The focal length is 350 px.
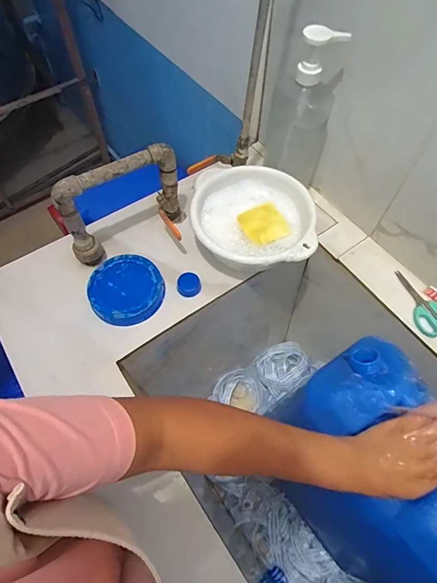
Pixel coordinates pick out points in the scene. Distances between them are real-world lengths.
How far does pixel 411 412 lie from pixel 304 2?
0.590m

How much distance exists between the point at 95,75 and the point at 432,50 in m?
1.501

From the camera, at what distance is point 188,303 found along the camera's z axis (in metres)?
0.589

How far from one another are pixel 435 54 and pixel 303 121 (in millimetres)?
186

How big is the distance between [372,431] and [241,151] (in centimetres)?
49.6

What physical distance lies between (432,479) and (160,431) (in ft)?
0.937

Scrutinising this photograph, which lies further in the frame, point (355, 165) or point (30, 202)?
point (30, 202)

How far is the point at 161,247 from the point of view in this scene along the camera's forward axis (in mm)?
665

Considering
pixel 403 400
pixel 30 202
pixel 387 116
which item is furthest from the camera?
pixel 30 202

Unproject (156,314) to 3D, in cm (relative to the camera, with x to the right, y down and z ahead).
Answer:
(-10.2, 3.7, 58.0)

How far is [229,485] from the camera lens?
797 millimetres

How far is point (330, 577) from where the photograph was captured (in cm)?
71.5

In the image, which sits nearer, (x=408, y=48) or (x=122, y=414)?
(x=122, y=414)

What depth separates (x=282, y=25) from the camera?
1.949ft

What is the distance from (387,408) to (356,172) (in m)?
0.392

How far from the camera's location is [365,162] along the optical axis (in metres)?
0.581

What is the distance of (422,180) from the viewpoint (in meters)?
0.517

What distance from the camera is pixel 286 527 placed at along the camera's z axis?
0.751 m

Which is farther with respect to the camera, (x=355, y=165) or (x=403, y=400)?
(x=355, y=165)

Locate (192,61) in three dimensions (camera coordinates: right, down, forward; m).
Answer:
(-0.115, -1.012, 1.555)

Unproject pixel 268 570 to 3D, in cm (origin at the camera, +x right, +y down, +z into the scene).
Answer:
(10.5, 57.8, 73.2)

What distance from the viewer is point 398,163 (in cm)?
53.8

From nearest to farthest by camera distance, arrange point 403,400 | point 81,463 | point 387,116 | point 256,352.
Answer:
point 81,463 < point 403,400 < point 387,116 < point 256,352
